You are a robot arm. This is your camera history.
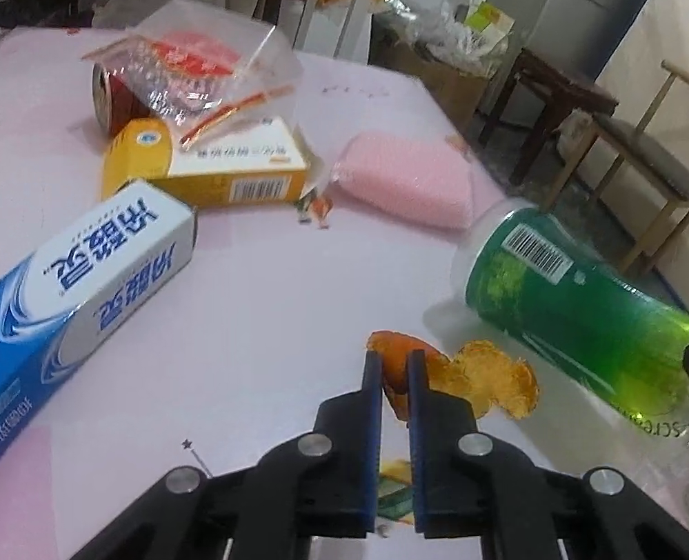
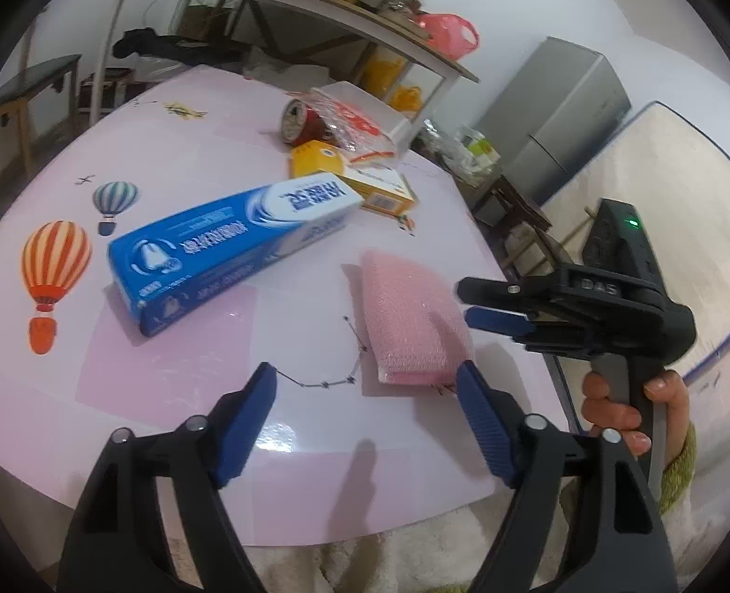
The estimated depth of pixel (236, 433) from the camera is 3.0 in.
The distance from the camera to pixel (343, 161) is 11.1 in.
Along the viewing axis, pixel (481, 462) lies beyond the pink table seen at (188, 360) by 2.0 in.
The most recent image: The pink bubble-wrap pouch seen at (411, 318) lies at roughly 7.5 in from the camera.
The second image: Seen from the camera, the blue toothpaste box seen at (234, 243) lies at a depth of 5.8 in.
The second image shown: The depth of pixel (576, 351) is 7.0 in.
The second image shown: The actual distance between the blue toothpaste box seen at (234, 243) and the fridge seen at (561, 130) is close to 80.3 in.
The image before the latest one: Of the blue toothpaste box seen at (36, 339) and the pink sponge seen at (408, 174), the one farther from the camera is the pink sponge.
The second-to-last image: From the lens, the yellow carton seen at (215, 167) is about 9.5 in away.
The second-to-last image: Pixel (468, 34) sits 53.3 in from the camera.
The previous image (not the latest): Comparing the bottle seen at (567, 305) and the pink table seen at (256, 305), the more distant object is the pink table.
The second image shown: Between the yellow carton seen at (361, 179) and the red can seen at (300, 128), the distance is 4.1 in.
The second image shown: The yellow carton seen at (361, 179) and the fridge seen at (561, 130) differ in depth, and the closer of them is the yellow carton.
